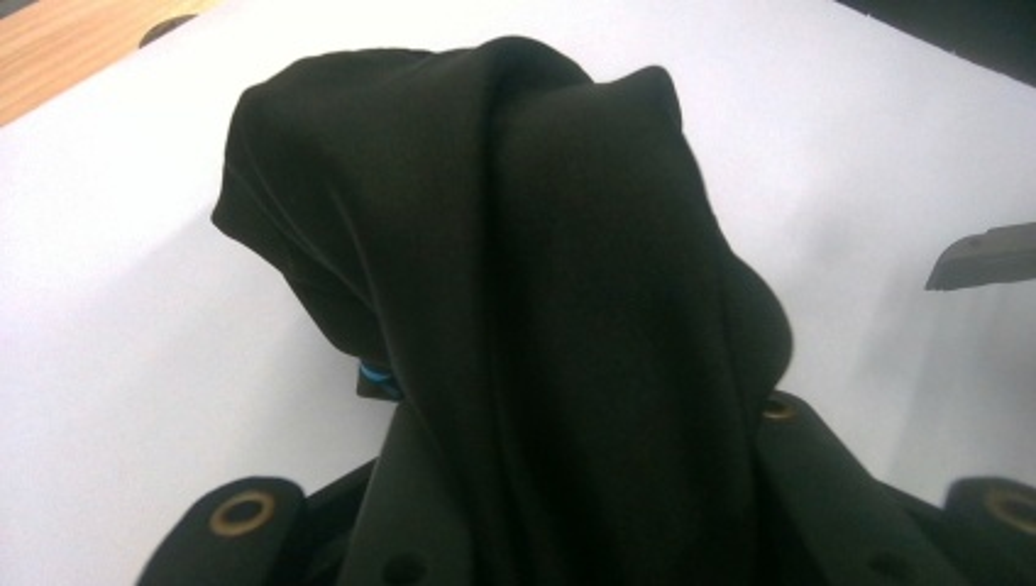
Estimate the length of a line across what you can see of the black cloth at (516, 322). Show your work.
Actual size ≈ 5.1 cm
Endpoints: (410, 402), (702, 184)
Size in pixels = √((702 − 410)² + (402 − 184)²) = 364 px
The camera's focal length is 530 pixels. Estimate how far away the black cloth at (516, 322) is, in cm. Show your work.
Depth = focal length × actual size ÷ size in pixels = 530 × 5.1 ÷ 364 = 7.4 cm
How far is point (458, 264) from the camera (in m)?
0.072
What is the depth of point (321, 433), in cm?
17.9
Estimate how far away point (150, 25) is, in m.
0.284
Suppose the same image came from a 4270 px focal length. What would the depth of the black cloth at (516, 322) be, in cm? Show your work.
Depth = focal length × actual size ÷ size in pixels = 4270 × 5.1 ÷ 364 = 59.8 cm
